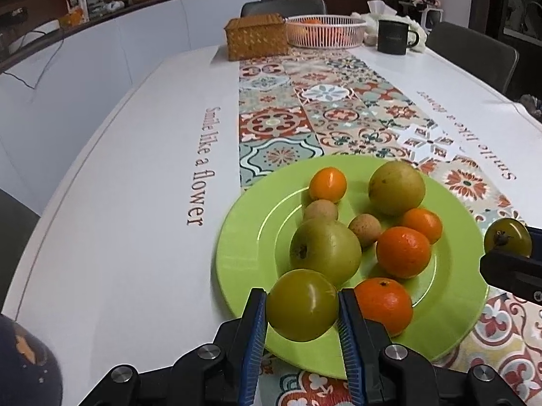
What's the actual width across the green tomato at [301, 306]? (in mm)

27 mm

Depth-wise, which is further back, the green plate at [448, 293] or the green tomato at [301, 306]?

The green plate

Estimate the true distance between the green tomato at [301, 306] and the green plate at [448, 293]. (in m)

0.139 m

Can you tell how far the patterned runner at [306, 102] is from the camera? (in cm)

44.4 cm

